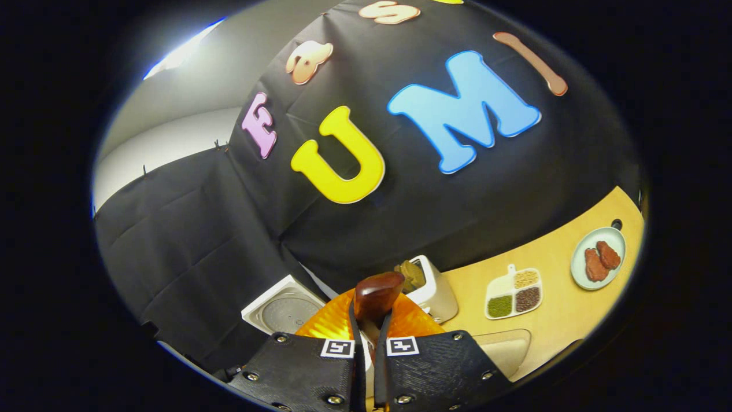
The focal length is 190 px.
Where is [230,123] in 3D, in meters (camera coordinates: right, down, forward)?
(-0.751, -0.523, 0.720)

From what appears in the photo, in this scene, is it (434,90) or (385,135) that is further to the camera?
(385,135)

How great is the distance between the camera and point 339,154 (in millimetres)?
589

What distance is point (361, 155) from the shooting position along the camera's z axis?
550mm

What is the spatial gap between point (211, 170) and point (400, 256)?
44.99 inches

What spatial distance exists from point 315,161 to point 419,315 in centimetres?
63.3

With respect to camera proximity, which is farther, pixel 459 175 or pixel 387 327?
pixel 459 175

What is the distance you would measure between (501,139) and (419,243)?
17.84 inches

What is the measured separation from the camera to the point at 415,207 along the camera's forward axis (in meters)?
0.552

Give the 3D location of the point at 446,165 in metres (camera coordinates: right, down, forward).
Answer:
(0.217, -0.125, 0.460)

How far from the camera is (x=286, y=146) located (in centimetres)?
67.6

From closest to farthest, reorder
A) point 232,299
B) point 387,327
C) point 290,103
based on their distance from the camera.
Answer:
point 387,327 → point 290,103 → point 232,299

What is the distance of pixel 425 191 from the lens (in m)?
0.518

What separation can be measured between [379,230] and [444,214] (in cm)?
23.8

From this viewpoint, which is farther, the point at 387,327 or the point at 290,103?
the point at 290,103

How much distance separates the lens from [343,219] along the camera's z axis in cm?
69.9

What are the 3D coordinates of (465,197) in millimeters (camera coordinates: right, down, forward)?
(281, -28, 469)

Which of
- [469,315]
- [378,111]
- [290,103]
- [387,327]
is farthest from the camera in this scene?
[290,103]

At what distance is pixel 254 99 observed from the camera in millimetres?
648

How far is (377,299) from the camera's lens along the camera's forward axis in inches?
3.51

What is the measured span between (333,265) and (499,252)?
690mm

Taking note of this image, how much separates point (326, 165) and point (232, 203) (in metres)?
0.630

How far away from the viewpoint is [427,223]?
55.6cm
